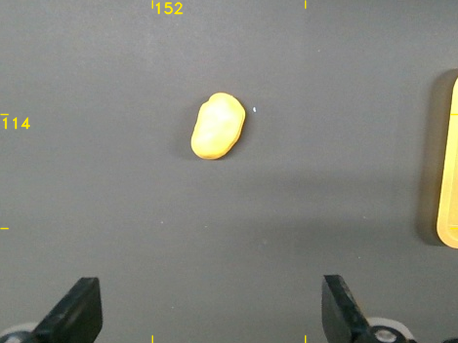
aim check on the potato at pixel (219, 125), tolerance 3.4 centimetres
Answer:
Nope.
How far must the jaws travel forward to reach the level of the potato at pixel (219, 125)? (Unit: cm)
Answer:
34.4 centimetres.
